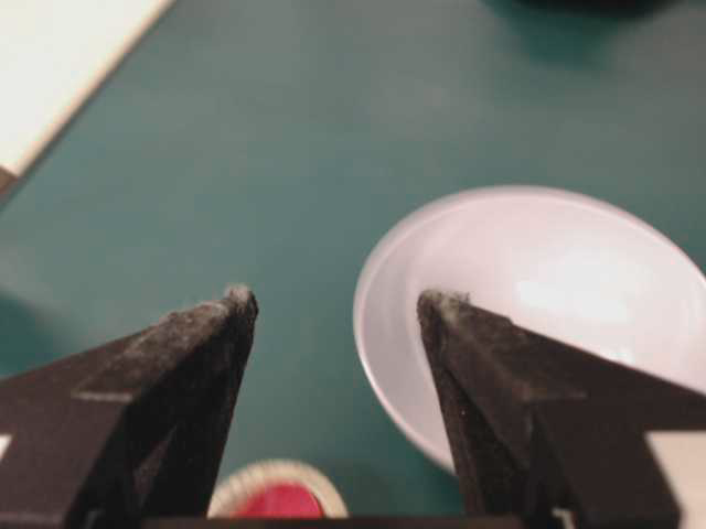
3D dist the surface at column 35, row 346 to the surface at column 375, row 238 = 192 mm
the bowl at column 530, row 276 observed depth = 364 mm
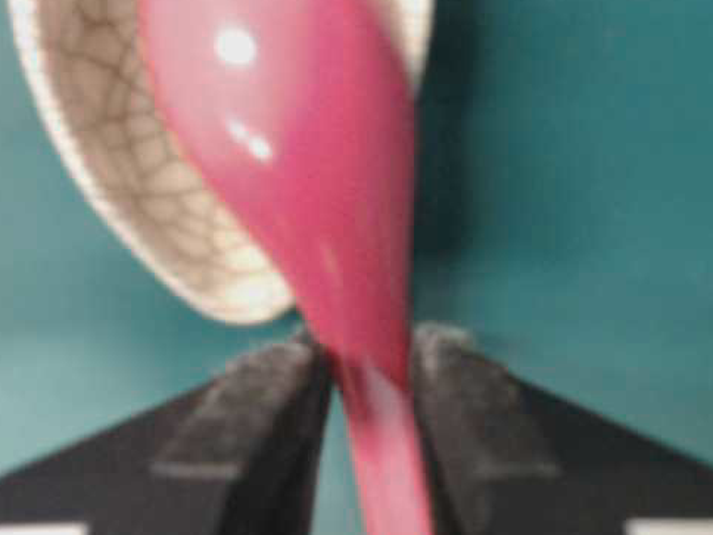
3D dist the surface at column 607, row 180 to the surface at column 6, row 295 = 119 mm
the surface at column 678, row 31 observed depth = 192 mm
